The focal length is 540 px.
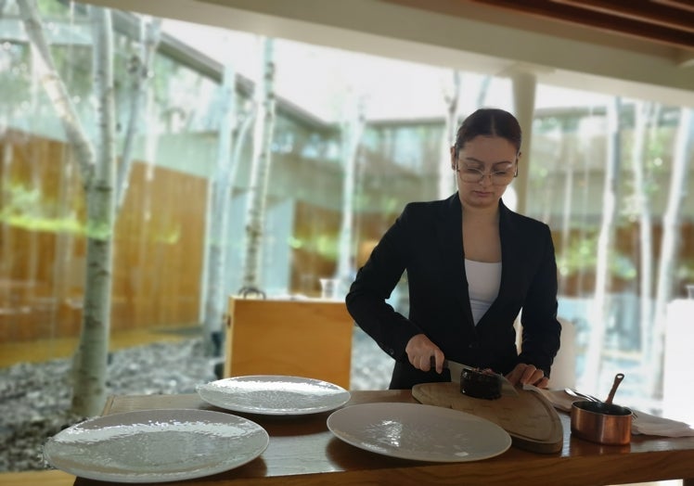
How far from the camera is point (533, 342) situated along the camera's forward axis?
1576mm

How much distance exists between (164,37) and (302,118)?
1.51 meters

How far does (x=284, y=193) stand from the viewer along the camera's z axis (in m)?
5.21

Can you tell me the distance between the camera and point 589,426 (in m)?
1.14

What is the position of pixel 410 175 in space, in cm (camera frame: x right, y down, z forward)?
(71, -75, 605)

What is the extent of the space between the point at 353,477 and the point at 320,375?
259 cm

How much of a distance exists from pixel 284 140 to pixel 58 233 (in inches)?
83.7

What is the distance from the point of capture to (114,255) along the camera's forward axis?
4145mm

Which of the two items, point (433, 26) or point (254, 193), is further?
point (254, 193)

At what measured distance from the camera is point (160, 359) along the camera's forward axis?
4539 millimetres

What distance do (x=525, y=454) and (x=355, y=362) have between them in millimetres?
4881

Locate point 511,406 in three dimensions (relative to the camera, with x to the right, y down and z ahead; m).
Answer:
(0.37, 0.37, 1.22)

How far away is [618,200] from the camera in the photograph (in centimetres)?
585

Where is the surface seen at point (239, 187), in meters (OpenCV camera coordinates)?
(-0.95, -0.49, 4.79)

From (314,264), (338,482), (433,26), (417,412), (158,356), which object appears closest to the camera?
(338,482)

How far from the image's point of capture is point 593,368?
5.86 metres

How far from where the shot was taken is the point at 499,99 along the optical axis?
5152 mm

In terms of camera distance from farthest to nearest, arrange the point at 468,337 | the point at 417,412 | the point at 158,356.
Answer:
the point at 158,356, the point at 468,337, the point at 417,412

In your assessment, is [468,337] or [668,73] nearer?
[468,337]

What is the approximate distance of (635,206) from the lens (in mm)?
5898

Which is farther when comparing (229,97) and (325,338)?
(229,97)

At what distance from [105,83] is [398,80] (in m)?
2.83

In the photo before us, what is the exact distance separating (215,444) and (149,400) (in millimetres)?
392
